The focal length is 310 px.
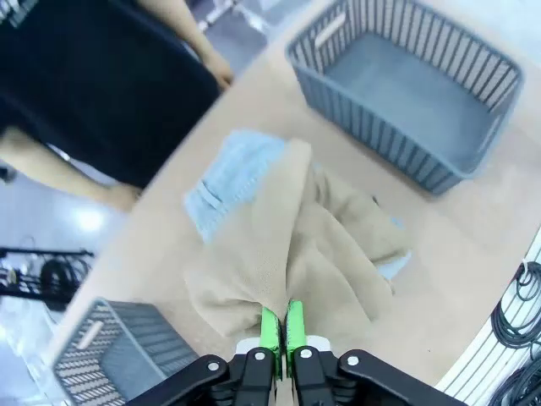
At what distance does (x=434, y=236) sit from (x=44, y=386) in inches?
89.38

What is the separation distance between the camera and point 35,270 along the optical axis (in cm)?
169.3

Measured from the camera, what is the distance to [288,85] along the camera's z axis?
513mm

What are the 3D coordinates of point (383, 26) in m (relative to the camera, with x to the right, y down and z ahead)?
(0.201, -0.317, 0.454)

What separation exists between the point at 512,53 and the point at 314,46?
0.43 m

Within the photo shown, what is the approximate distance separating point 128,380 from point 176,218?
32.7 centimetres

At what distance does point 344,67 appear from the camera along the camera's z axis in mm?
493

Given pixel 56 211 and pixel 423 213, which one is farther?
pixel 56 211

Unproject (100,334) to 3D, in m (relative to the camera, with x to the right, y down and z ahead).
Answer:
(-0.291, 0.221, 0.437)

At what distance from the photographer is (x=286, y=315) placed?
123 mm

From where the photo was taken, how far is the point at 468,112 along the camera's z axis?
423 millimetres

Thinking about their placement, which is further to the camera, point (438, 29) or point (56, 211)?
point (56, 211)

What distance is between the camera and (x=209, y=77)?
2.114 ft

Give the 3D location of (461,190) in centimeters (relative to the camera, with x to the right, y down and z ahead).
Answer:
(29.6, -2.3, 41.0)

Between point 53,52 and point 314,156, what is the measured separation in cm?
44.6

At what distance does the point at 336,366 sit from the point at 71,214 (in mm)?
2044

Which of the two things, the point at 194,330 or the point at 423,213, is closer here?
the point at 423,213

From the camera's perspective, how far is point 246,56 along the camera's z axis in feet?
5.34

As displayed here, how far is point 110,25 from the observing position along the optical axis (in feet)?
1.26

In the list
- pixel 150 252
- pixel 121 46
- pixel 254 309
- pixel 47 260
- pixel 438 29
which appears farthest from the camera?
pixel 47 260

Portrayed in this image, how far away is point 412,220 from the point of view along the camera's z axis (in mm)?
422

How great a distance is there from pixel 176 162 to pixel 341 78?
0.33m

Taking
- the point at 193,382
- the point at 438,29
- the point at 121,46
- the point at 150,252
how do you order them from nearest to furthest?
the point at 193,382 → the point at 438,29 → the point at 121,46 → the point at 150,252
